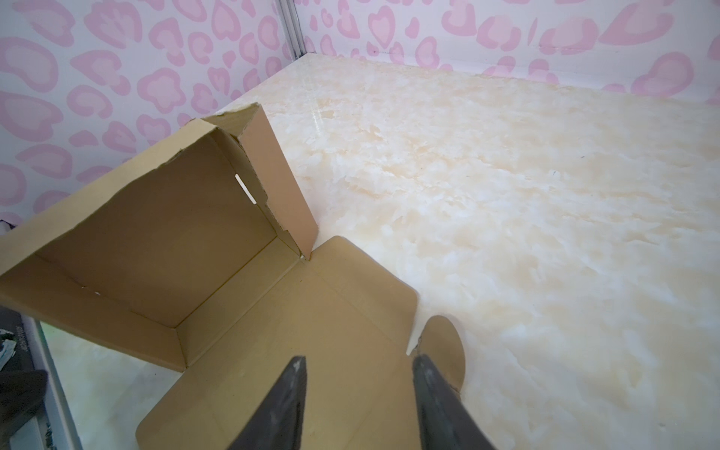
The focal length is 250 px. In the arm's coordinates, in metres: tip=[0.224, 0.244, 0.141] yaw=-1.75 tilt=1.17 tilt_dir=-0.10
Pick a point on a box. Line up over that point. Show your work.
Box: at (166, 264)
Spot straight below the gripper: (387, 413)
Gap right in the image ≈ -0.196 m
Gap up in the image ≈ 0.102 m
Image right, in the arm's axes = (cos(yaw), sin(yaw)) = (cos(-1.75), sin(-1.75)) = (-0.178, -0.984)
Image up, in the arm's axes = (-sin(yaw), cos(yaw)) = (0.984, -0.178)
Move = gap right × image right + gap up × image up = -0.196 × (-0.178, -0.984) + 0.102 × (0.984, -0.178) = (0.135, 0.175) m
Target = tip + move = (0.224, 0.244) + (0.135, 0.175) = (0.359, 0.419) m
Length of the move = √(0.135² + 0.175²) = 0.221 m
Lined up already (within 0.02 m)? 0.221 ≥ 0.02, so no
